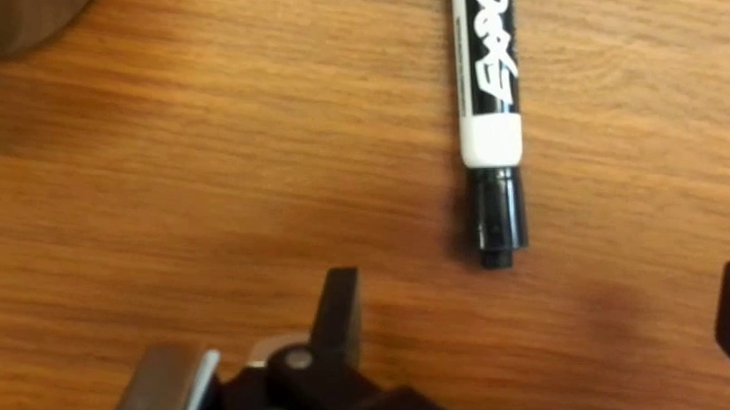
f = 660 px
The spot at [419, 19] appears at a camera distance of 197 mm.
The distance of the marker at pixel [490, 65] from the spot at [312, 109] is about 55 mm.
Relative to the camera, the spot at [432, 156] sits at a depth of 199 mm.
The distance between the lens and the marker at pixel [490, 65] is 185 mm.
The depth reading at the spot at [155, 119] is 206 mm.
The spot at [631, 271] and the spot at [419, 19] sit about 99 mm from each other.
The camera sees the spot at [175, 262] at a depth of 207 mm.
